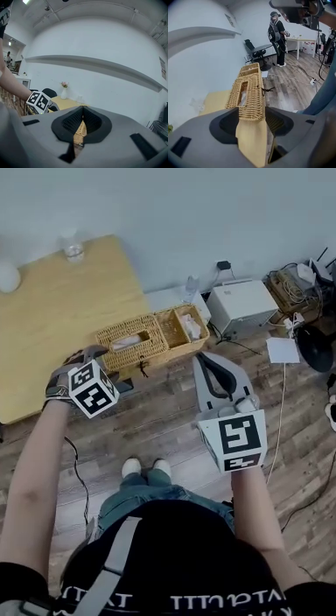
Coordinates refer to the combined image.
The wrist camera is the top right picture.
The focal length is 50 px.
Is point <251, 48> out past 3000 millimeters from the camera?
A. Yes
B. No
B. No
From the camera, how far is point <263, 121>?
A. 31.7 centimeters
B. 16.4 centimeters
B. 16.4 centimeters
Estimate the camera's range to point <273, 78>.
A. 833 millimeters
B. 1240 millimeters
B. 1240 millimeters
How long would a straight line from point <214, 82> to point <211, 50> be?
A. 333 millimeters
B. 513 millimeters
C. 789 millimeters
B. 513 millimeters
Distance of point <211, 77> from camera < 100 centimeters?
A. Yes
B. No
A. Yes
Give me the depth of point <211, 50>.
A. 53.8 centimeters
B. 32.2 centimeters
A. 53.8 centimeters
